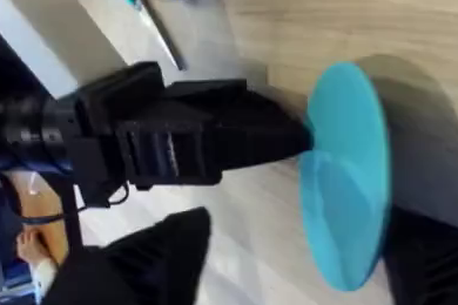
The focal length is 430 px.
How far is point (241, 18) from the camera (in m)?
0.290
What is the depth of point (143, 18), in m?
0.379
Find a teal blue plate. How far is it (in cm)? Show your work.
Pixel: (345, 168)
Edges: (345, 62), (345, 290)
Size in the image = 290 - 62 = 228 px
Real size ~ 10.9 cm
Depth = focal length * real size / size in the image = 430 * 10.9 / 228 = 20.6 cm
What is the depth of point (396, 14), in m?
0.203
